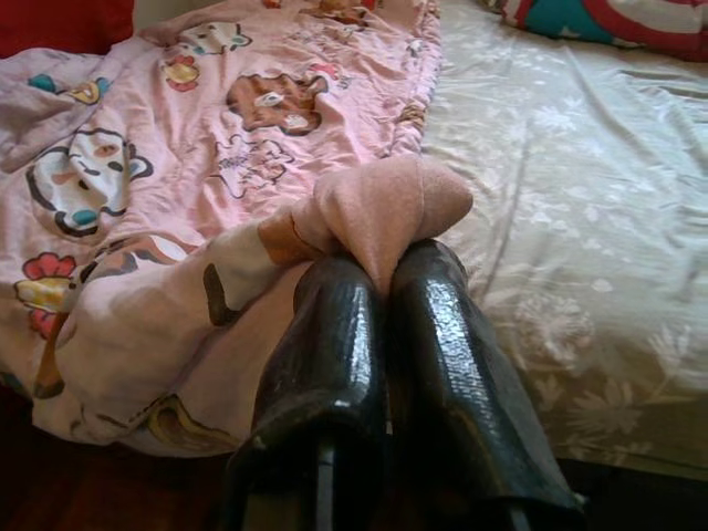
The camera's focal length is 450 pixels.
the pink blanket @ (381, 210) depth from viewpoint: 3 inches.
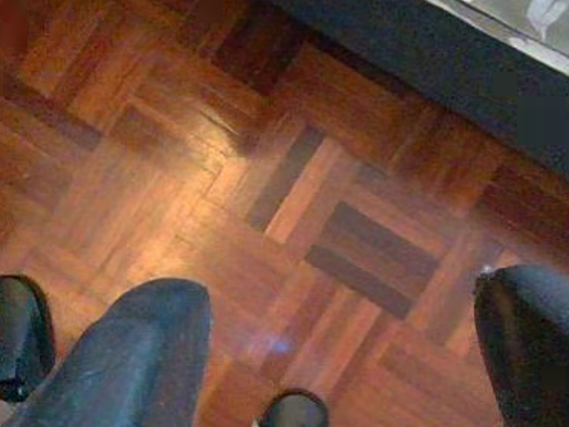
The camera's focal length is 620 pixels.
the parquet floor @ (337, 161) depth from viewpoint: 27 inches.
